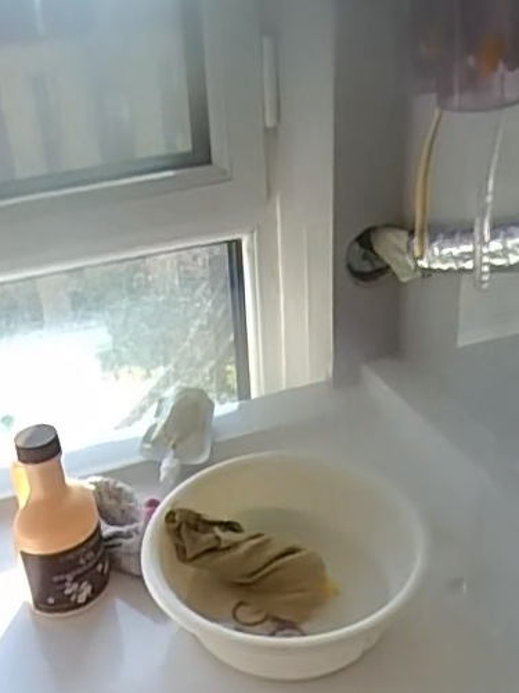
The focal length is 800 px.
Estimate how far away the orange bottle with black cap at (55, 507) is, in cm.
66.2
